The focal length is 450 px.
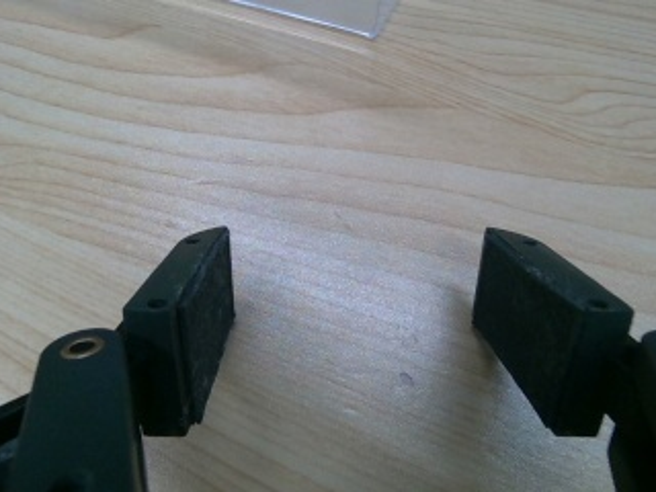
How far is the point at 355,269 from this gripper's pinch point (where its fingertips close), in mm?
2

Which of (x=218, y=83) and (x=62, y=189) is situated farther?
(x=218, y=83)

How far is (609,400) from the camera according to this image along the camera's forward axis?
0.069 m

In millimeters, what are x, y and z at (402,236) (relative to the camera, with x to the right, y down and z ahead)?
(20, -2, 120)

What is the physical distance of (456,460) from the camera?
0.306 ft

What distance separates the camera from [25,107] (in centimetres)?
14.0

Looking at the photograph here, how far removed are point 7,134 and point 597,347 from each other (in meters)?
0.163

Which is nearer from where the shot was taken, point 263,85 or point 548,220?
point 548,220

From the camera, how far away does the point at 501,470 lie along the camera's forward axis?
0.303ft

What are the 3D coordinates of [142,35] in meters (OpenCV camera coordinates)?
(-0.067, -0.076, 0.158)

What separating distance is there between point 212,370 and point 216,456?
0.026 m

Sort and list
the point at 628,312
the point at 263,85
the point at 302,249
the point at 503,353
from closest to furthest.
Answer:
the point at 628,312 → the point at 503,353 → the point at 302,249 → the point at 263,85

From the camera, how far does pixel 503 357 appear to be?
91 mm

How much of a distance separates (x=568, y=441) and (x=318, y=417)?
0.053 meters

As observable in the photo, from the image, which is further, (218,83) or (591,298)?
(218,83)

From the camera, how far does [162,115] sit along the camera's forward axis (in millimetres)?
139

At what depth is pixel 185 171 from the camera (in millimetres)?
129

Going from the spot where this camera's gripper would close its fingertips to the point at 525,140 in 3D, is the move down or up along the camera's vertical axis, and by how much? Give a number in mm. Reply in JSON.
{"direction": "up", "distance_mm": 39}

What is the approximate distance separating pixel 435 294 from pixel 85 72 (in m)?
0.135

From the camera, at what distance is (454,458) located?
9.3 centimetres

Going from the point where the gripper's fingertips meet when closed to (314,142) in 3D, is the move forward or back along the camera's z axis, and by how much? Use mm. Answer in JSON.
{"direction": "forward", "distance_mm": 23}

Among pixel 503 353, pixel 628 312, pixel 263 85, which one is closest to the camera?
pixel 628 312

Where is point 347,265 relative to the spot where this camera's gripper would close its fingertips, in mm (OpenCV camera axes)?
(-2, -1, 3)

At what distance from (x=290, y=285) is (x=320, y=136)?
0.165 feet

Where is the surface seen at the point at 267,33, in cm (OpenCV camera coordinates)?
(-2.2, -7.6, 15.9)

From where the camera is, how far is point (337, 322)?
0.353ft
